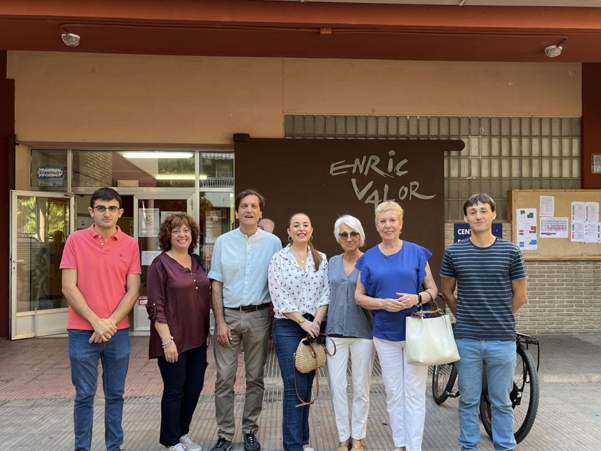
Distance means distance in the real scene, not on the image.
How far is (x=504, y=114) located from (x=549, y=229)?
1973 mm

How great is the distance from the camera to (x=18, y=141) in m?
8.53

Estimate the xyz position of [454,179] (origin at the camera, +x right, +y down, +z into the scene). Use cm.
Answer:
(249, -75, 878)

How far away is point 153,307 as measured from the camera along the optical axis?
4.00 metres

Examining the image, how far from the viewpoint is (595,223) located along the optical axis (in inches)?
337

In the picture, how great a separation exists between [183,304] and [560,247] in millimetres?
6704

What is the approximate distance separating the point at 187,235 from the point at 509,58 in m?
5.45

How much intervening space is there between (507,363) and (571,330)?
18.5ft

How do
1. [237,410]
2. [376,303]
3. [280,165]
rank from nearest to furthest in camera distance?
[376,303] → [237,410] → [280,165]

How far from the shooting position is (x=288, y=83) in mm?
8635

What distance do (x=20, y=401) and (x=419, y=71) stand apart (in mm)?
7038

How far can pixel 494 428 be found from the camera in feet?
12.5

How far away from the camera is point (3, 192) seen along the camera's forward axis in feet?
28.1

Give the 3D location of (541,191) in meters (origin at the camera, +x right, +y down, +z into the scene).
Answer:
(3.82, -0.55, 8.57)

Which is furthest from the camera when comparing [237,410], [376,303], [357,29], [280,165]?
[280,165]

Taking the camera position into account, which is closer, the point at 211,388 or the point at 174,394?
the point at 174,394

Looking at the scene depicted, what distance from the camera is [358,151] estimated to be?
27.9ft

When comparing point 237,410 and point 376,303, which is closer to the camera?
point 376,303

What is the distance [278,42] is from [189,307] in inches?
161

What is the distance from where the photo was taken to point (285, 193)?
8403 mm

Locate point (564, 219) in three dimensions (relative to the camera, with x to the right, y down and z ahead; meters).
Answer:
(4.19, -0.09, 8.58)

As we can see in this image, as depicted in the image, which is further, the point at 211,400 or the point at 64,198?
the point at 64,198

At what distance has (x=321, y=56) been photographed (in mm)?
7460
